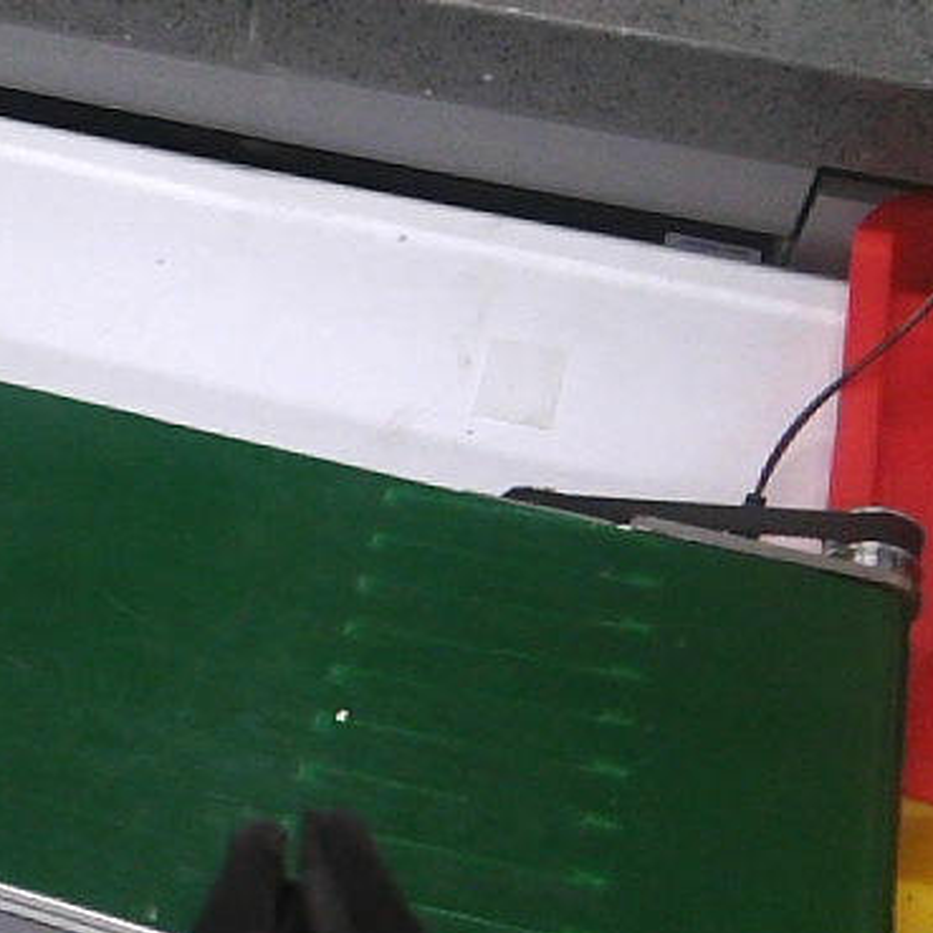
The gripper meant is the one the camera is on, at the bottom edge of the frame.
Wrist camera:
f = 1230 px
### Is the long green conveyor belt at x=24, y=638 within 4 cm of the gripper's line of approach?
No

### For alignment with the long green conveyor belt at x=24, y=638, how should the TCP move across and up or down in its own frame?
Shift 2.9 in left and 2.5 in down.

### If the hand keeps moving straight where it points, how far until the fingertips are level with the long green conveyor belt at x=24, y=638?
Estimated 8.4 in.

